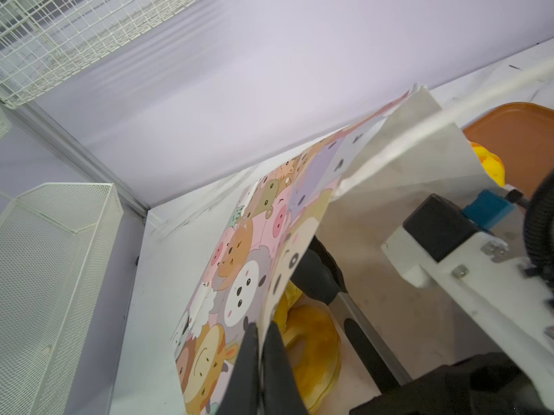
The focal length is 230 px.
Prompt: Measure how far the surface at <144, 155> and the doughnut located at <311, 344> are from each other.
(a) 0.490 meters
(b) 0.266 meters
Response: a

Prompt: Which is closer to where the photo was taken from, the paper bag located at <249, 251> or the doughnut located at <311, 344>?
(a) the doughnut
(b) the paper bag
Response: b

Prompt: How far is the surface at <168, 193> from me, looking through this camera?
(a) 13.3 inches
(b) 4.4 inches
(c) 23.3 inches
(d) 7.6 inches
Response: c

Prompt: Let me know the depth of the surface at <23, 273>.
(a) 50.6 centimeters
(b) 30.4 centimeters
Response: b

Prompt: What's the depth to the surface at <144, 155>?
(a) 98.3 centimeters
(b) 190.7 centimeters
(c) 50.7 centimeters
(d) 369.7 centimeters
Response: c

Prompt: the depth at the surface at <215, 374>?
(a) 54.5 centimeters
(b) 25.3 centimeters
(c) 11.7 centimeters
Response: c

